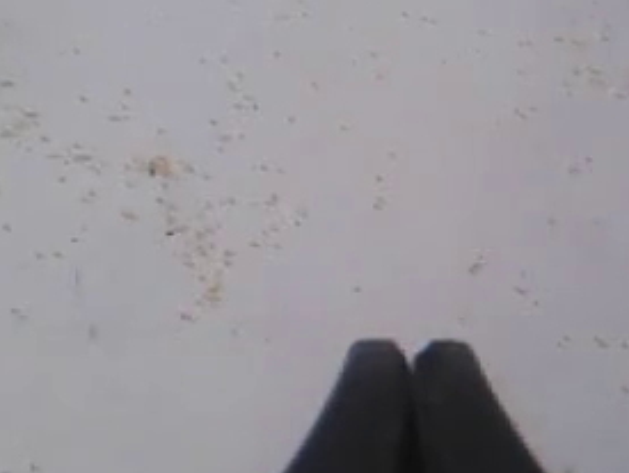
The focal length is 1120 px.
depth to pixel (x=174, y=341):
0.306 metres.
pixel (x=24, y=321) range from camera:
0.301 metres.
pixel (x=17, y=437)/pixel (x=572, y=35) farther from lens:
Pixel (x=572, y=35).
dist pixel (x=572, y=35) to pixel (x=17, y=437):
0.245 metres.
